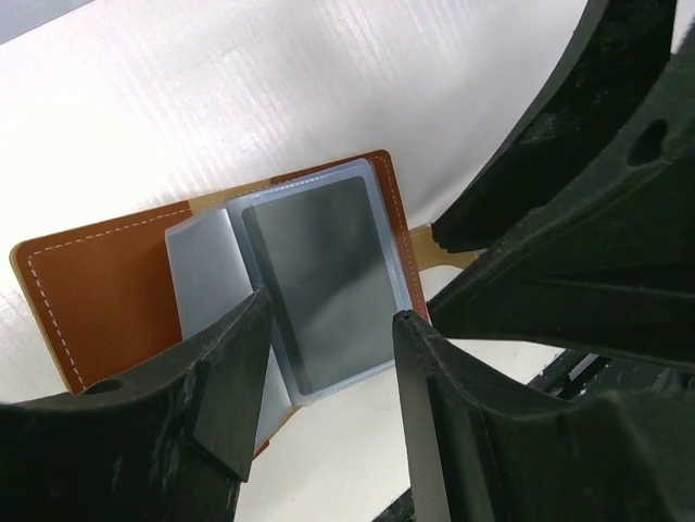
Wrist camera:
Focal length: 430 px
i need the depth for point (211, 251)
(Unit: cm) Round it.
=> 16 cm
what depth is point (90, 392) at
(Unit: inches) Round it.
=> 3 in
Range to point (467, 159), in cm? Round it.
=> 22 cm
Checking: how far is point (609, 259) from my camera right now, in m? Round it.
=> 0.10 m
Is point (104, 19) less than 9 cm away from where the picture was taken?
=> no
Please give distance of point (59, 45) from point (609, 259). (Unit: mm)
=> 190 mm
